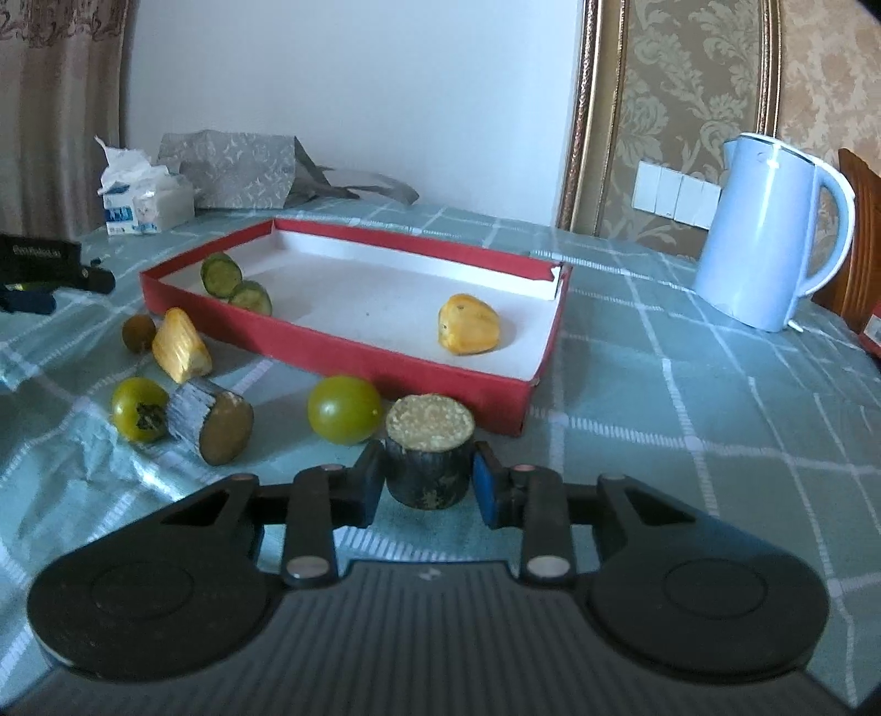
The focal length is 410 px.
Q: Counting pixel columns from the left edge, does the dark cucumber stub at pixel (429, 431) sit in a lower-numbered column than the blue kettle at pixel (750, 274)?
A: yes
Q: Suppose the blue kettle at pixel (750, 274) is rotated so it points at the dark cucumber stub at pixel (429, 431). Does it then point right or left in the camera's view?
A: left
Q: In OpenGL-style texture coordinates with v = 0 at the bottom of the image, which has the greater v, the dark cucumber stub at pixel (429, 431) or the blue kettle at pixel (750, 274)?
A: the blue kettle
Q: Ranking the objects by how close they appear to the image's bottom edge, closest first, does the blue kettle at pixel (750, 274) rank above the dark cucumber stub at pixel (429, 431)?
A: no
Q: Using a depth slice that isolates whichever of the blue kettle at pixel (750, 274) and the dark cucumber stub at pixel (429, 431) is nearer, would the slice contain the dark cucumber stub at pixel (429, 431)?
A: yes
